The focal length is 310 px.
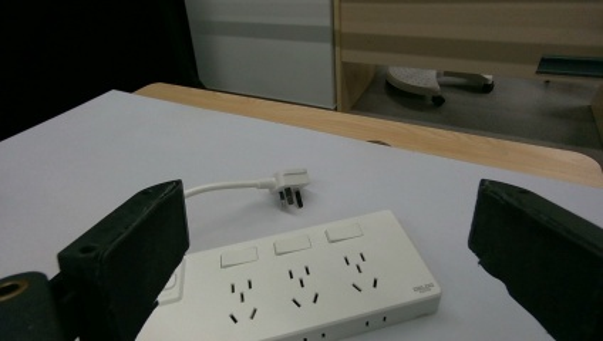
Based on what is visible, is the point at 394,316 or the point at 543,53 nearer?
the point at 394,316

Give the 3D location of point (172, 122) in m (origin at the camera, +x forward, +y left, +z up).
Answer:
(0.497, 0.207, 0.076)

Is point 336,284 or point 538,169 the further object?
point 538,169

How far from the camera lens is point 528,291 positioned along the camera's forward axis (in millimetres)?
74

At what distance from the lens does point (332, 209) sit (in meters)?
0.31

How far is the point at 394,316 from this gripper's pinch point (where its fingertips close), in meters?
0.15

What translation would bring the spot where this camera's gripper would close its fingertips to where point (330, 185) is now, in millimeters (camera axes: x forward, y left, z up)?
(230, -24, -10)

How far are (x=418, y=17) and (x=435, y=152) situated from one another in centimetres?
107.8

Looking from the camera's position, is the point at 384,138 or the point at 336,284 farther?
the point at 384,138

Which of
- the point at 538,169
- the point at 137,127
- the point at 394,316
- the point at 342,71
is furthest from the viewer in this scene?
the point at 342,71

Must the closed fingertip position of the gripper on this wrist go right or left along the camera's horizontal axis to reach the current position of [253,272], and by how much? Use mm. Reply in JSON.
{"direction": "left", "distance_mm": 45}

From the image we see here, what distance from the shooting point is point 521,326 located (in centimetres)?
21.0

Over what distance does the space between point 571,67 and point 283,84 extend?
1.23 m

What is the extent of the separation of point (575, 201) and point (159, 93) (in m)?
0.69

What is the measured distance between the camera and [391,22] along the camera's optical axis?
130.5 cm

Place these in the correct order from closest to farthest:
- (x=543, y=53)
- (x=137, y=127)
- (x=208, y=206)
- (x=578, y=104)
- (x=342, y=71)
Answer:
(x=208, y=206)
(x=137, y=127)
(x=543, y=53)
(x=342, y=71)
(x=578, y=104)

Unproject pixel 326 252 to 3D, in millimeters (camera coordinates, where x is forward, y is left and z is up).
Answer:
(244, -20, -65)

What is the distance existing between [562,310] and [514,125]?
5.847ft

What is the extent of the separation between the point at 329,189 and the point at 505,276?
26.0 cm

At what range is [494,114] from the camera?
1.62 meters

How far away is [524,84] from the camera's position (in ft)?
6.08

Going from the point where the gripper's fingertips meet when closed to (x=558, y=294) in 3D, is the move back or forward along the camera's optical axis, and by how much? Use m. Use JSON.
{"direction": "back", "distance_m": 0.046}

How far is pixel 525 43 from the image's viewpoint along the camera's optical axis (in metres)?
1.14

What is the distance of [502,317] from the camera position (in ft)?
0.71

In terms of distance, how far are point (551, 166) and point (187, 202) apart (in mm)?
426

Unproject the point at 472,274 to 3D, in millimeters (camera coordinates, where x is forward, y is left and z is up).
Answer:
(243, -136, -83)

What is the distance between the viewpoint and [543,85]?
5.974 ft
